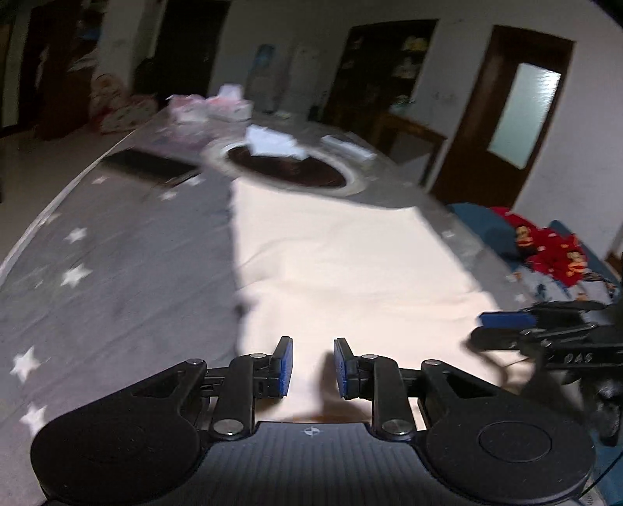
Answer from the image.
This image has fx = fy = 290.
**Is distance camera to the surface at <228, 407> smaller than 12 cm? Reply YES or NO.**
YES.

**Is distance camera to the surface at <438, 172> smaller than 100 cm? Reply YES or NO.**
NO.

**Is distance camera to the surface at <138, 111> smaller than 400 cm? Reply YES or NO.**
YES.

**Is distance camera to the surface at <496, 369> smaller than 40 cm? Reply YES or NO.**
YES.

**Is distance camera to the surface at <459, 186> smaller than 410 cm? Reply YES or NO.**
YES.

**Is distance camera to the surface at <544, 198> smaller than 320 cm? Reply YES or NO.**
YES.

